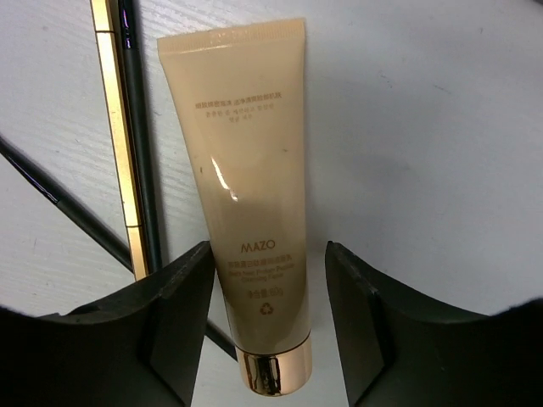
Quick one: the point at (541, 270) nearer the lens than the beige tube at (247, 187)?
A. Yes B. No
B.

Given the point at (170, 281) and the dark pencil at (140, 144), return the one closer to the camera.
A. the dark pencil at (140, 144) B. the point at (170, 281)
B.

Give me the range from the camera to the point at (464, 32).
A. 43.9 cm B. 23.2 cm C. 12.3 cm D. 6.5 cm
C.

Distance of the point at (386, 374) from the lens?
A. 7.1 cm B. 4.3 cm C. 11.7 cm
A.

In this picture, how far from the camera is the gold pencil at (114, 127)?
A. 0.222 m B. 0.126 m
B.

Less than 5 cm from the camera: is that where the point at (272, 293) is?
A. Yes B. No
B.

